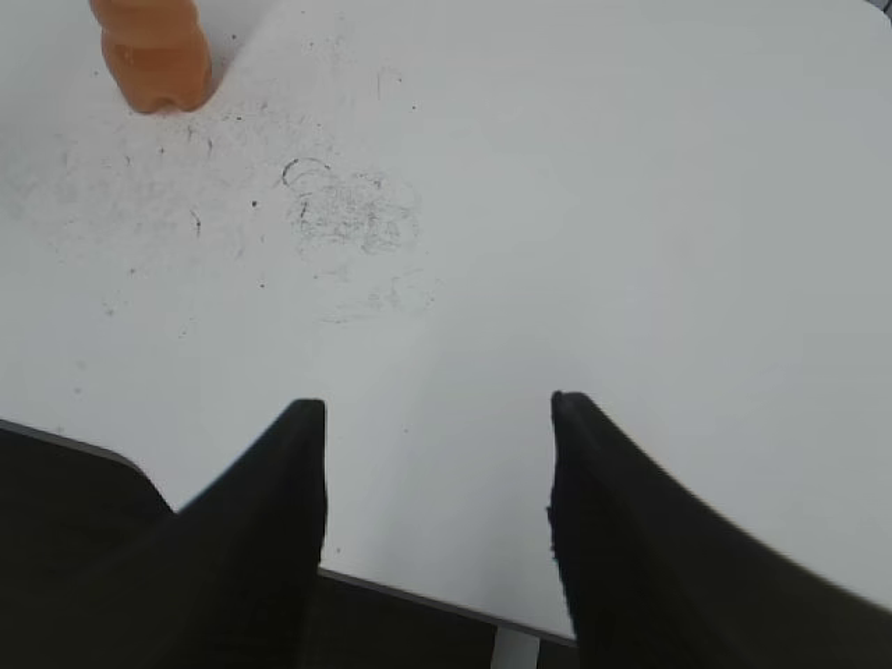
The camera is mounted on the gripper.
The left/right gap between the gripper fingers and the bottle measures 155 millimetres left.
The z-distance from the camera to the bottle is 390 millimetres.
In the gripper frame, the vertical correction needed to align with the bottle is 44 millimetres up.
